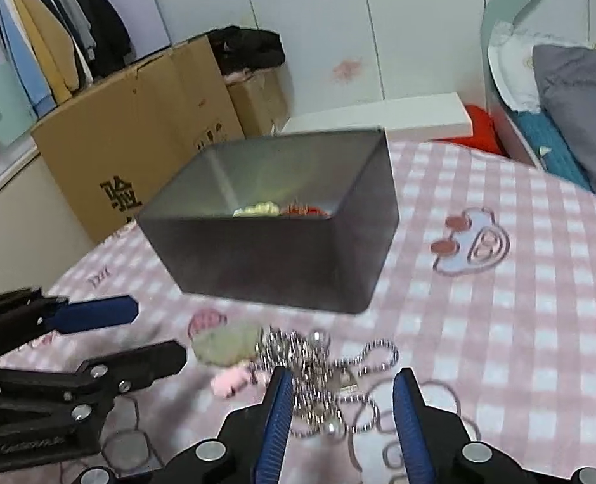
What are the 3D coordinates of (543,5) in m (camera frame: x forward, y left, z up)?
(0.955, -0.787, 0.837)

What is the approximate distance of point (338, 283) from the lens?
0.198 metres

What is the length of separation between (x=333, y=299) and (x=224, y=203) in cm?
14.9

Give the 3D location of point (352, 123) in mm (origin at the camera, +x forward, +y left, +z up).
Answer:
(1233, -169, 388)

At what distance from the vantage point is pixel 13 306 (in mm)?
181

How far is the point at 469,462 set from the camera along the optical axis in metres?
0.067

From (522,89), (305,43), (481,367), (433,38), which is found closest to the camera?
(481,367)

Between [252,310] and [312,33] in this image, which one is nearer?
[252,310]

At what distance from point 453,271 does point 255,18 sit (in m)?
1.335

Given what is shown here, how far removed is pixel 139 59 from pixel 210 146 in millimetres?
1294

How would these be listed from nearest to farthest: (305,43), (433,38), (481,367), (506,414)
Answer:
(506,414)
(481,367)
(433,38)
(305,43)

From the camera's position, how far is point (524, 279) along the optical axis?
192mm

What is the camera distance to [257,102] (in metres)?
1.165

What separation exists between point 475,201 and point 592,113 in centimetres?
76.6

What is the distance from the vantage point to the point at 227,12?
1.231 m

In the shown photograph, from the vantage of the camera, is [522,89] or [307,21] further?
[307,21]

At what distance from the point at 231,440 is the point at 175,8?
154.3 centimetres

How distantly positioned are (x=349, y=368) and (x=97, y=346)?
18.9 centimetres

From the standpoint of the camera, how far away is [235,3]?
1.205 m

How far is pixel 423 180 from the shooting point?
29.1 cm

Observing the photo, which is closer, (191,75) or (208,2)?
(191,75)

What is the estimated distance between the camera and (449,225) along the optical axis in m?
0.244

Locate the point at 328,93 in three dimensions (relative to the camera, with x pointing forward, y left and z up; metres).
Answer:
(1.379, -0.101, 0.552)
